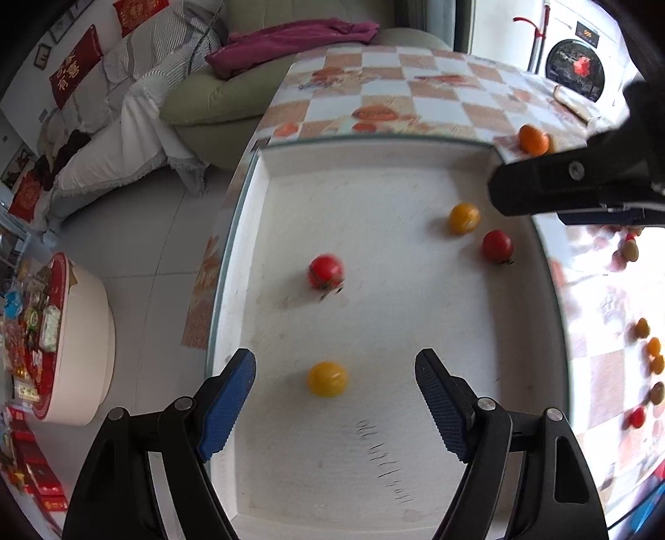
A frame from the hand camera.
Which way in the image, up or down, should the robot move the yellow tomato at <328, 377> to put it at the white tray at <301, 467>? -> down
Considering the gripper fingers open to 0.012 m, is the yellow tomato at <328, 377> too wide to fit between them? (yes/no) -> Yes
